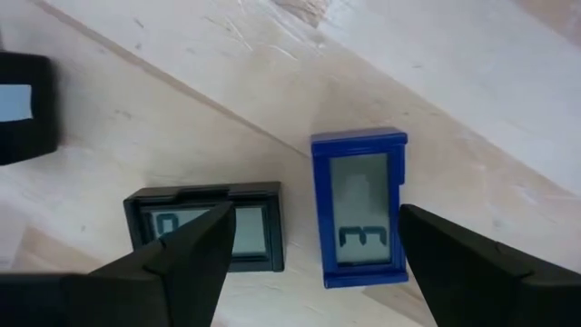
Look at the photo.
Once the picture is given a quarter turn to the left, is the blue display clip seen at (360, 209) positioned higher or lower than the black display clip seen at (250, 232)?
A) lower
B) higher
B
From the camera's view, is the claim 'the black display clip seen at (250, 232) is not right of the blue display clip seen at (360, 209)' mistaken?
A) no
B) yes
A
